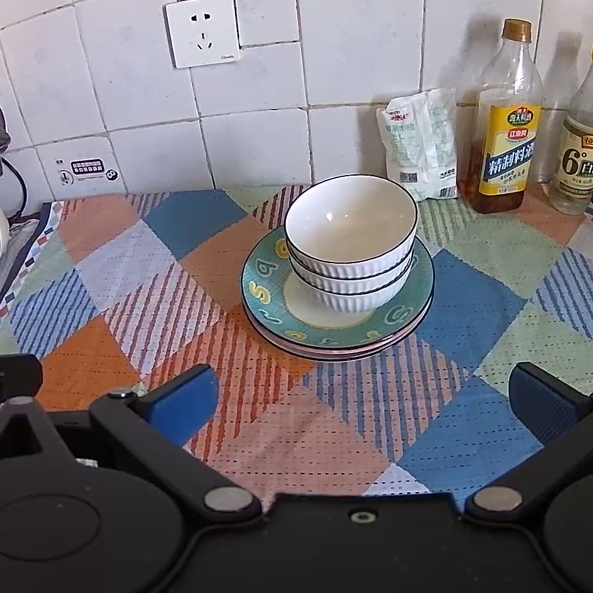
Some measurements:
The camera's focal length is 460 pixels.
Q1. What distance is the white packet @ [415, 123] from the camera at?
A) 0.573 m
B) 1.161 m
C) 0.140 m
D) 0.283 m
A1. A) 0.573 m

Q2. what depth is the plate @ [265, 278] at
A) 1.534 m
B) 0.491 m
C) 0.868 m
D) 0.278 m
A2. B) 0.491 m

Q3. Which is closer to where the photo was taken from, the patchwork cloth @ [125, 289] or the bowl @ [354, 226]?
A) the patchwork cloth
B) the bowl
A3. B) the bowl

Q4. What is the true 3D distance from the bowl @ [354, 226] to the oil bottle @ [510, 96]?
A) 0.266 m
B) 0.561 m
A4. A) 0.266 m

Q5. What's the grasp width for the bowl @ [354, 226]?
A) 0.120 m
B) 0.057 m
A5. A) 0.120 m

